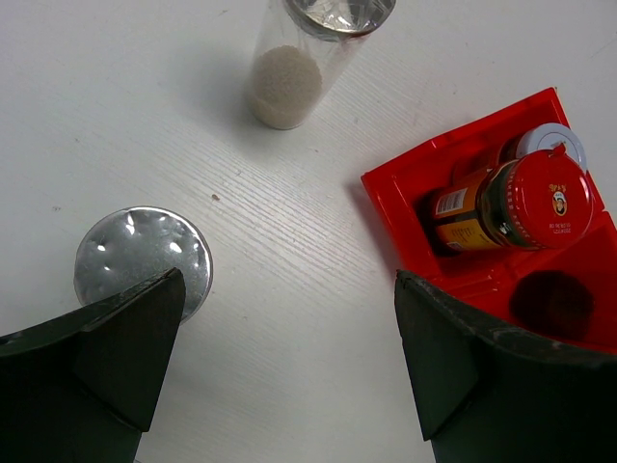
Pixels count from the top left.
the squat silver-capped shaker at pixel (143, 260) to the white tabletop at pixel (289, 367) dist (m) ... 0.199
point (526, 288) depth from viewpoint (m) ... 0.381
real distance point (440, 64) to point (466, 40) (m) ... 0.047
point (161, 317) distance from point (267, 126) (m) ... 0.245
